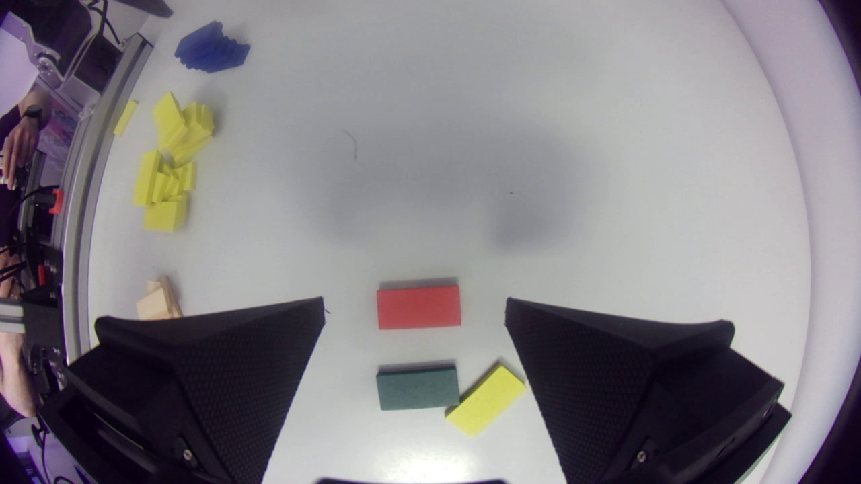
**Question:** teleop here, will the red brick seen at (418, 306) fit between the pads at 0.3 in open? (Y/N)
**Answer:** N.

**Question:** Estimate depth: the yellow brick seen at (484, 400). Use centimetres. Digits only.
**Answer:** 13.9

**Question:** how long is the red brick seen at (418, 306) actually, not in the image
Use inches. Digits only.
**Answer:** 1.6

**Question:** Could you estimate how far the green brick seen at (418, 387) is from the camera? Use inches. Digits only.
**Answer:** 5.6

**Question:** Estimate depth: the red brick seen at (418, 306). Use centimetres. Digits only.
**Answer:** 15.1

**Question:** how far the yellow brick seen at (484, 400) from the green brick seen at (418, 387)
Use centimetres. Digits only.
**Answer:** 3.5

